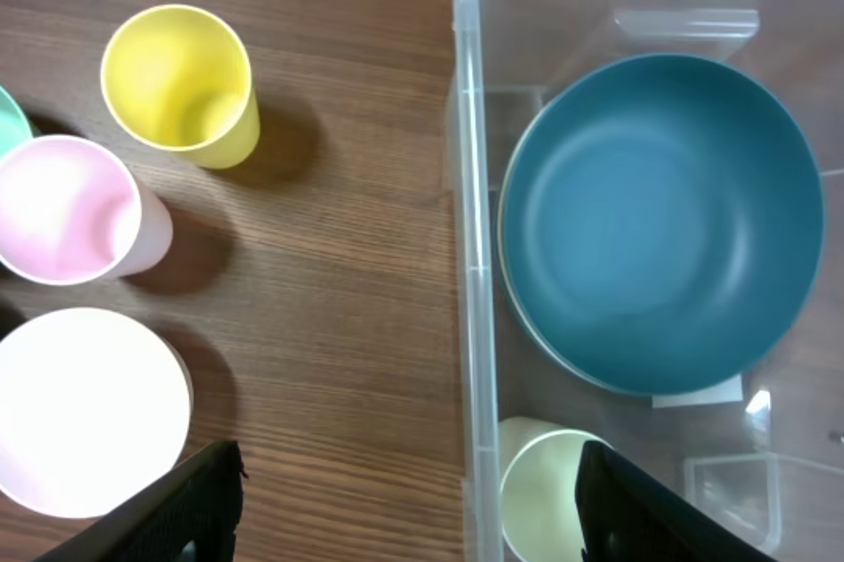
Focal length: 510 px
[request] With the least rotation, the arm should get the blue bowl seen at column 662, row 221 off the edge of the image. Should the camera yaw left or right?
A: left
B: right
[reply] A
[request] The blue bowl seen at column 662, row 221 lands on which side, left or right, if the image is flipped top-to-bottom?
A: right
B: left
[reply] A
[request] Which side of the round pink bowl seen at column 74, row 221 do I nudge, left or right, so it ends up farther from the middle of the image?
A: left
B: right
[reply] B
